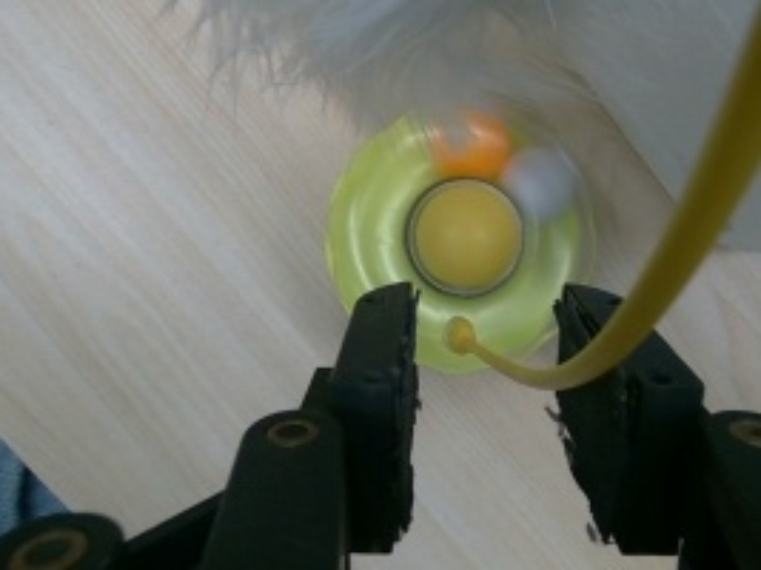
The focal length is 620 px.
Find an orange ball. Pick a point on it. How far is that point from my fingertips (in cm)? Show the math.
Where the fingertips would meet: at (480, 343), depth ≈ 11.2 cm
Orange ball: at (471, 143), depth ≈ 19.0 cm
Ahead = object depth - fingertip depth = 19.0 - 11.2 = 7.8 cm
Right of the fingertips ≈ 0.4 cm
Down from the fingertips ≈ -5.6 cm
Total distance = √(ahead² + right² + down²) = √(7.8² + 0.4² + (-5.6)²) = 9.6 cm
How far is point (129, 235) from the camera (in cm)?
23.8
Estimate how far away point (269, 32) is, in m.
0.233
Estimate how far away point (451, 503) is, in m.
0.256
